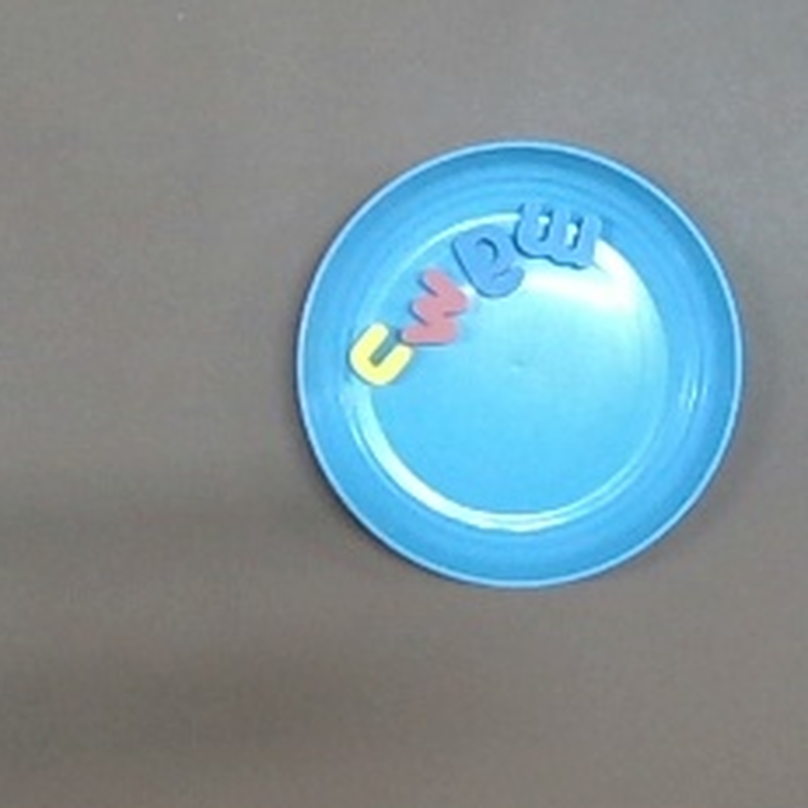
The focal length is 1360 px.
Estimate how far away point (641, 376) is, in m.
0.62
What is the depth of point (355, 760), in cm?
64.6
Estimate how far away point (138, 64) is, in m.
0.61
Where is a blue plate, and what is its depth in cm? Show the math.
Location: (515, 369)
Endpoints: (295, 365), (743, 365)
Apparent size = 743 − 295 = 448 px
Actual size ≈ 19.8 cm
Distance = focal length × actual size / apparent size = 1360 × 19.8 / 448 = 60.1 cm
